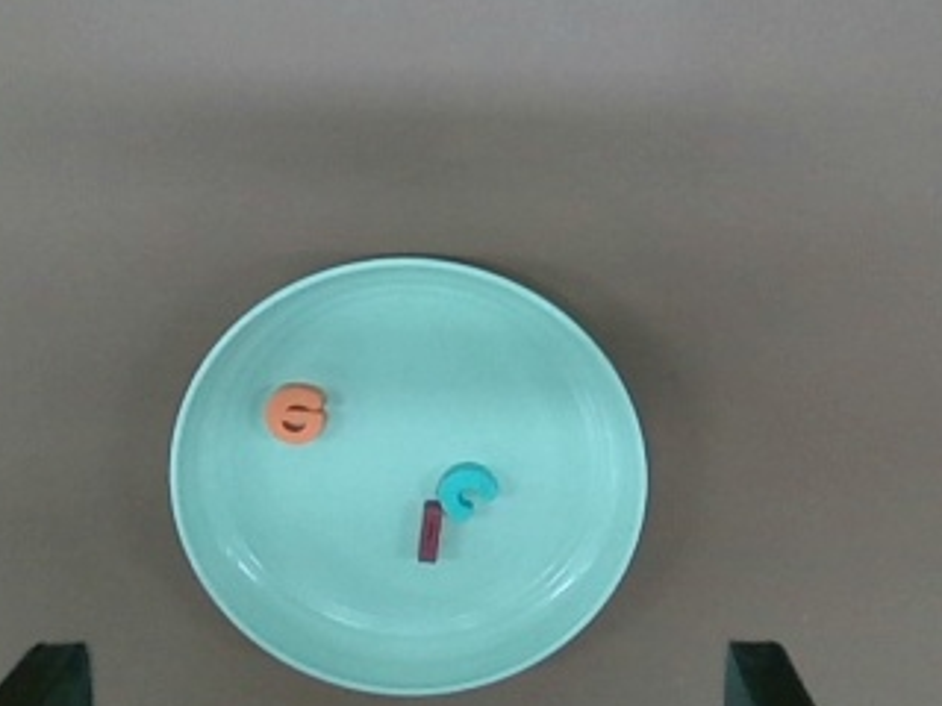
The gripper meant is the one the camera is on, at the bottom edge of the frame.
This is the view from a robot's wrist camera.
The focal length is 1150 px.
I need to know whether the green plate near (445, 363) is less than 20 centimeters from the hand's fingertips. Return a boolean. False
